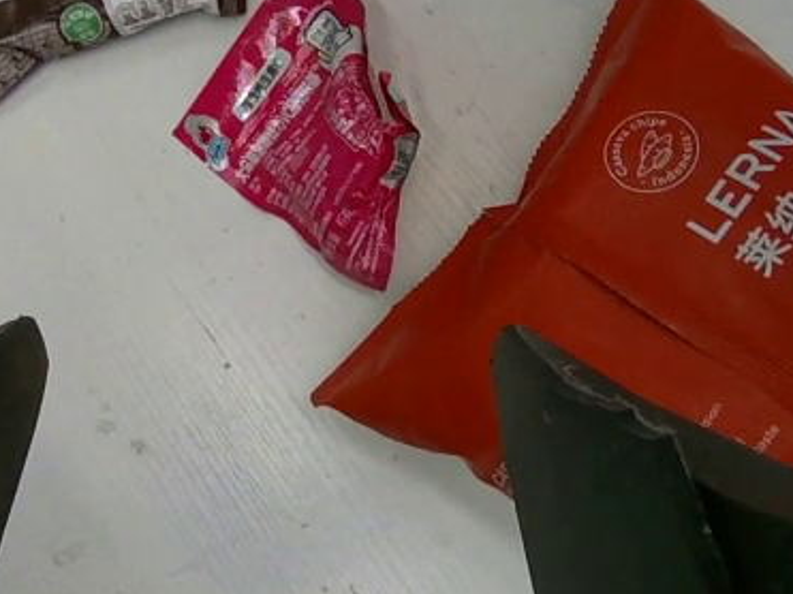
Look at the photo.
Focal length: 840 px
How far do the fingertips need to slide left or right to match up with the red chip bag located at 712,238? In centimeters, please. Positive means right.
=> +11.8
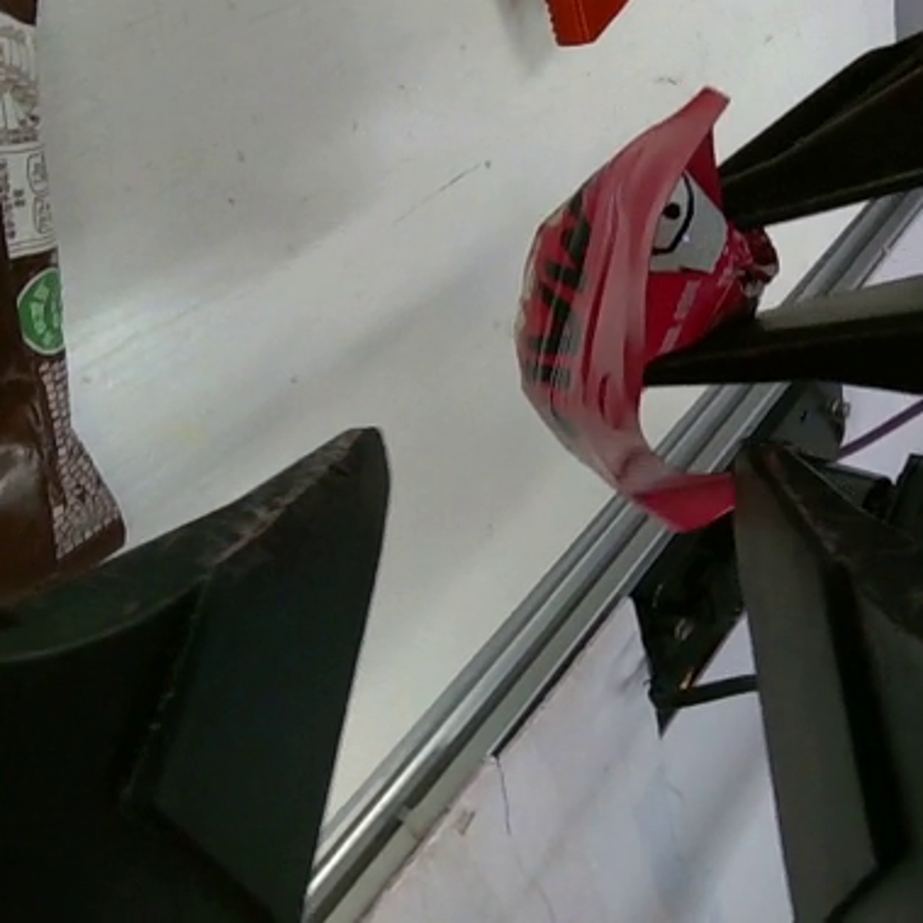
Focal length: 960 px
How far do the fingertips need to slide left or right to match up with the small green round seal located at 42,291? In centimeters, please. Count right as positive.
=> -9.6
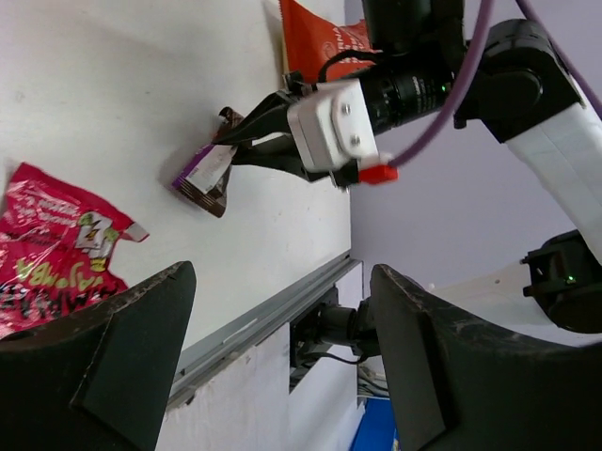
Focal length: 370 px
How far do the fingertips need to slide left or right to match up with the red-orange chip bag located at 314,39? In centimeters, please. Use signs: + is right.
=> +2.8
